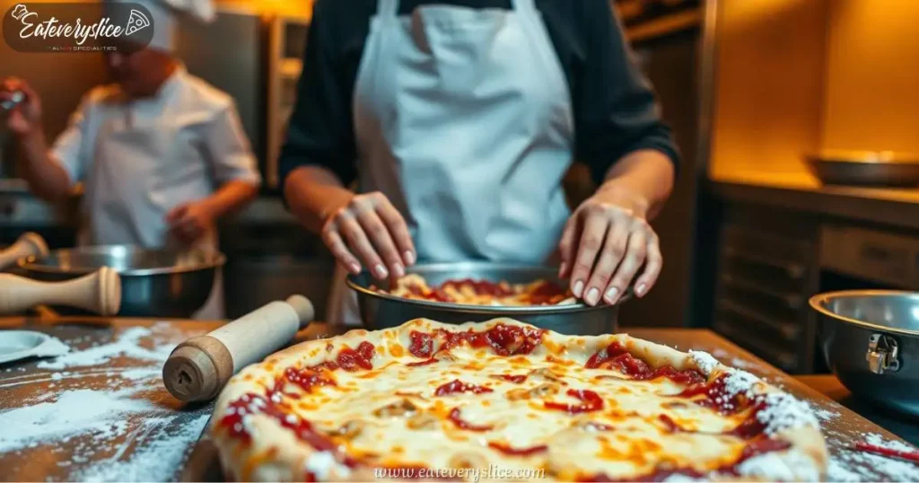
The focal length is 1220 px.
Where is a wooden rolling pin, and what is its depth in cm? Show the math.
Pixel: (232, 348)
Endpoints: (166, 387), (311, 304)
Size in pixels = √((311 - 166)² + (387 - 304)²) = 167 px
True size ≈ 12.1 cm
Depth = focal length × true size / size in pixels = 1220 × 12.1 / 167 = 88.4 cm
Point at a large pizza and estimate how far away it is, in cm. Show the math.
Pixel: (504, 411)
Endpoints: (220, 402), (817, 425)
Size in pixels = √((817 - 220)² + (425 - 402)²) = 597 px
True size ≈ 38.4 cm
Depth = focal length × true size / size in pixels = 1220 × 38.4 / 597 = 78.5 cm
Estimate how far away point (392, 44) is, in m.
1.302
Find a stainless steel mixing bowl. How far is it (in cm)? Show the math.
Pixel: (458, 311)
Endpoints: (350, 287), (617, 309)
Size in pixels = √((617 - 350)² + (309 - 287)²) = 268 px
True size ≈ 21.6 cm
Depth = focal length × true size / size in pixels = 1220 × 21.6 / 268 = 98.3 cm
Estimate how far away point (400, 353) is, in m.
0.925
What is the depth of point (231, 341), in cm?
88.8
